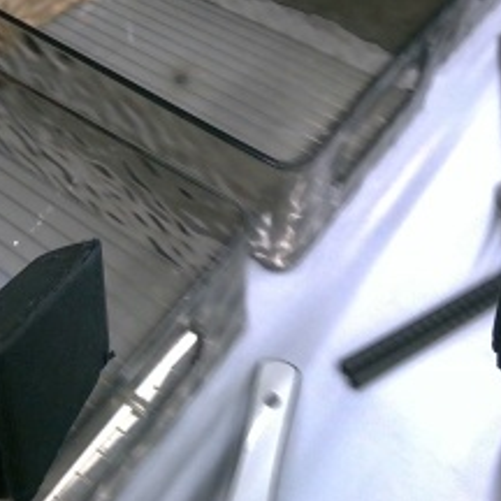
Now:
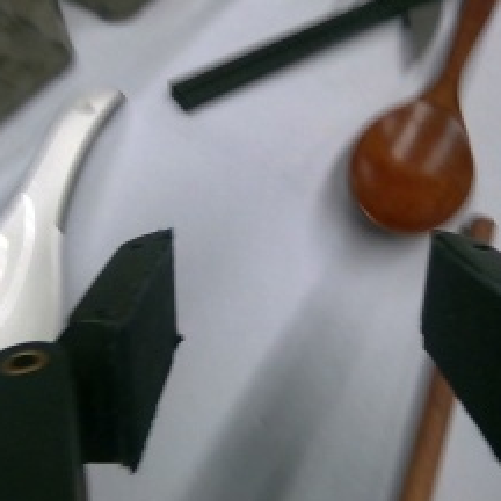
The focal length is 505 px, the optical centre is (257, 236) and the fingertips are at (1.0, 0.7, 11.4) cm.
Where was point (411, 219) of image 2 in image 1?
out of view
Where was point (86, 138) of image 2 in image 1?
[280, 438]
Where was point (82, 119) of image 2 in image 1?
[272, 415]
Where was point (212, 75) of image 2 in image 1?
[375, 352]
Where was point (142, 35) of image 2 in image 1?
[303, 286]
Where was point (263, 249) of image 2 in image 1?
out of view
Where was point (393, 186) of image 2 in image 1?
out of view
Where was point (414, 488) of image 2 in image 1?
out of view
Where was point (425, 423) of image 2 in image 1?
out of view
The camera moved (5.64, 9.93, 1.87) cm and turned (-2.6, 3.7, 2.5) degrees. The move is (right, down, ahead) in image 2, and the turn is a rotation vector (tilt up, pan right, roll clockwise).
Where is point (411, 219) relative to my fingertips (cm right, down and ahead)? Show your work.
Match in image 1: out of view, so can't triangulate
Depth by eye ~ 15.5 cm
Right of the camera = (x - centre x) * depth / focal length = (411 - 257) * 15.5 / 505 = 4.7 cm
Down from the camera = (y - centre y) * depth / focal length = (219 - 236) * 15.5 / 505 = -0.5 cm
From the fingertips = (right, down, depth) - fingertips = (4.7, -0.5, 15.5) - (1.0, 0.7, 11.4) = (3.7, -1.2, 4.1) cm
Between the fingers? no
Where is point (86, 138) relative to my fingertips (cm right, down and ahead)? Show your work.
Match in image 1: (280, 438)
Lens distortion: small
With the camera's turn undone = (280, 438) rotated by (2.6, -3.7, -2.5) degrees = (255, 411)
Shift in y = 411 - 138 = 273 px
Pixels from centre = 411 - 236 = 175 px
Depth = (focal length * move down - pixels from centre * move ahead) / shift = (505 * 9.93 - 175 * 1.87) / 273 = (5014.65 - 327.25) / 273 = 4687.4 / 273 = 17.2 cm
Right of the camera = (x - centre x) * depth / focal length = (86 - 257) * 17.2 / 505 = -5.8 cm
Down from the camera = (y - centre y) * depth / focal length = (138 - 236) * 17.2 / 505 = -3.3 cm
From the fingertips = (right, down, depth) - fingertips = (-5.8, -3.3, 17.2) - (1.0, 0.7, 11.4) = (-6.8, -4.0, 5.8) cm
Between the fingers? no
